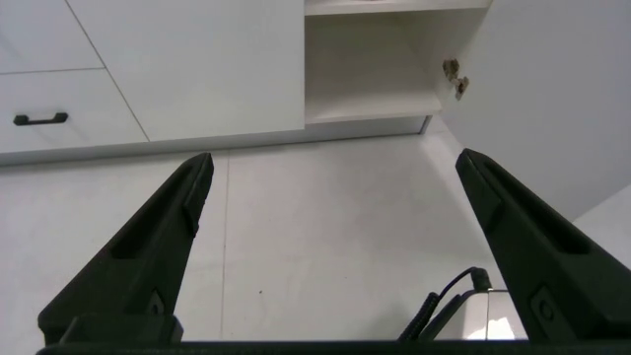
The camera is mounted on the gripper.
What distance is the surface at (310,132) from the camera at, in millimetres? Return JSON.
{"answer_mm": 927}
As seen in the photo, which lies farther from the camera: the surface at (272,179) or the surface at (413,279)? Return JSON.
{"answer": "surface at (272,179)"}
Which is further off, the surface at (339,48) or the surface at (344,209)? Return JSON.
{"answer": "surface at (339,48)"}
What's the as-the-crow-flies distance from the surface at (272,179) to the surface at (339,48), in millimetres? Return JSON.
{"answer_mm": 493}
From the camera, how far is the surface at (406,147), in millimetres? Return JSON.
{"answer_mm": 960}
